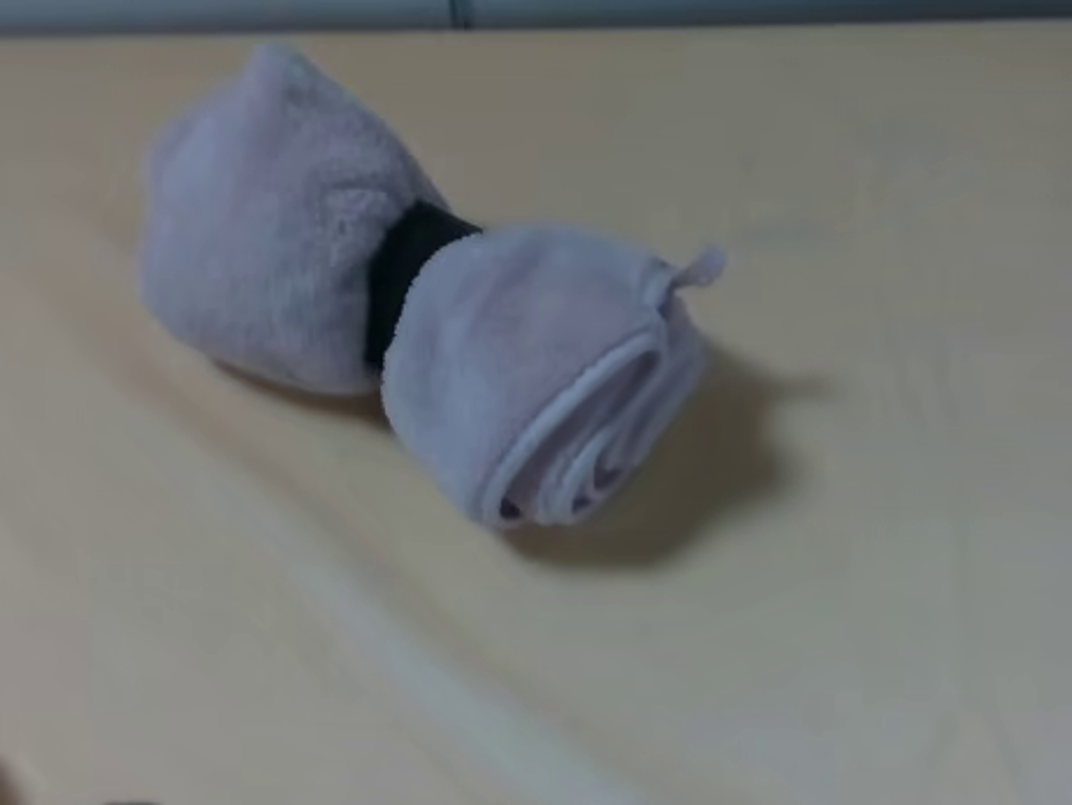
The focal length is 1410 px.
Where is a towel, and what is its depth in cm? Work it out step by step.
Pixel: (534, 353)
Opposite edges: (150, 174), (668, 419)
Span in pixels = √((668 − 150)² + (419 − 174)²) = 573 px
Physical span ≈ 17.7 cm
Distance from the camera = focal length × physical span ÷ span in pixels = 1410 × 17.7 ÷ 573 = 43.6 cm
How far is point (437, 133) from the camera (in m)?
0.54
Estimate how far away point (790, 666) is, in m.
0.45
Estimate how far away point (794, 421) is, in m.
0.49
